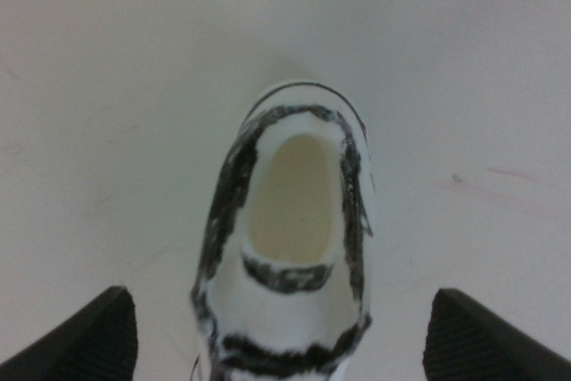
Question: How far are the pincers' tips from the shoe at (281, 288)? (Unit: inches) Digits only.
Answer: 0.6

